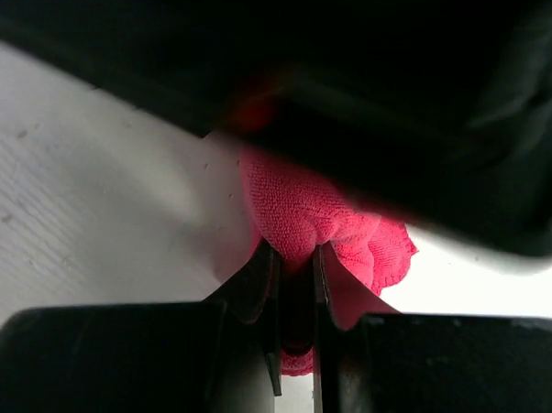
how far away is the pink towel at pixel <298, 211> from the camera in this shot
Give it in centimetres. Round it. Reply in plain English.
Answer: 11 cm, roughly.
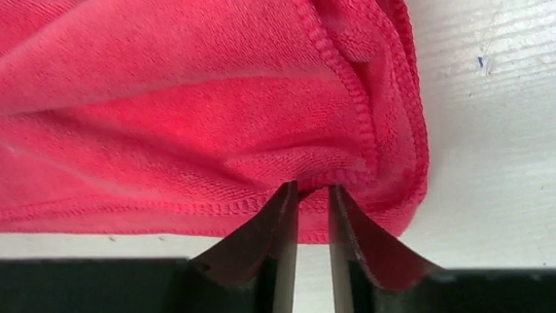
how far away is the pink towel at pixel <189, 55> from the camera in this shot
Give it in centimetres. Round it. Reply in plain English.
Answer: 13 cm, roughly.
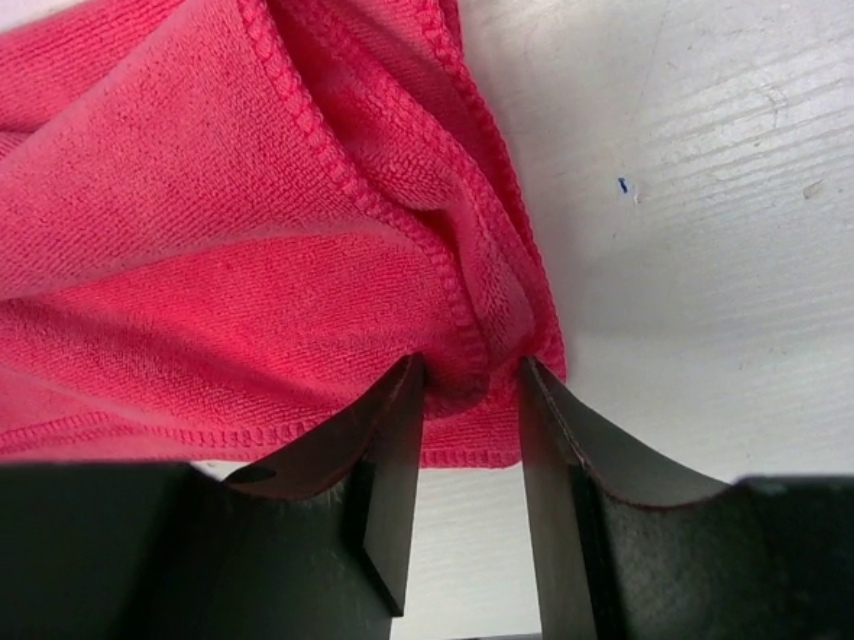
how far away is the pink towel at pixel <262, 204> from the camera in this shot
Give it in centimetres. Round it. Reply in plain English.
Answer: 12 cm, roughly.
